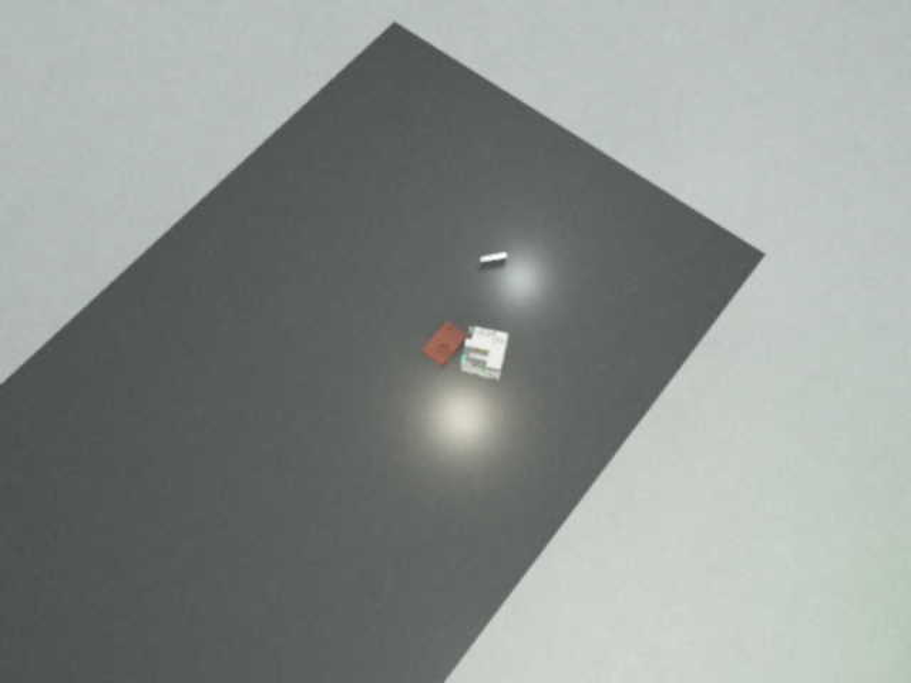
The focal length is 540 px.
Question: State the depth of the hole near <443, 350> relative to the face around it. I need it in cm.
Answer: 0.8 centimetres

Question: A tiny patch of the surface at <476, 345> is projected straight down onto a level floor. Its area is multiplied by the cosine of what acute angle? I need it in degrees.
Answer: 0 degrees

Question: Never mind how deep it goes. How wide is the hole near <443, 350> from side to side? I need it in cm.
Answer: 2.8 centimetres

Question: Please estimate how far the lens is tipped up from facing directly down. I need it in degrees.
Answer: 18 degrees

